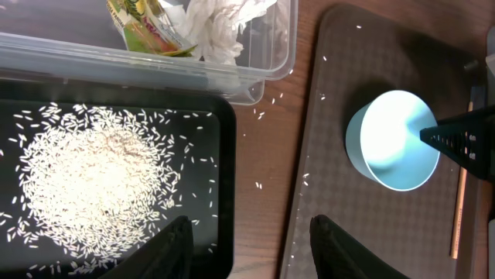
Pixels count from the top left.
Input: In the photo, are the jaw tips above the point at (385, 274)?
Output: yes
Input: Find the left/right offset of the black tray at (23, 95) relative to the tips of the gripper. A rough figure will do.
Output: 212 mm left
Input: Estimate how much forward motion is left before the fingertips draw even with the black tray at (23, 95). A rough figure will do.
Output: 156 mm
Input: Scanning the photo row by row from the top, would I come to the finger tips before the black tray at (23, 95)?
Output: no
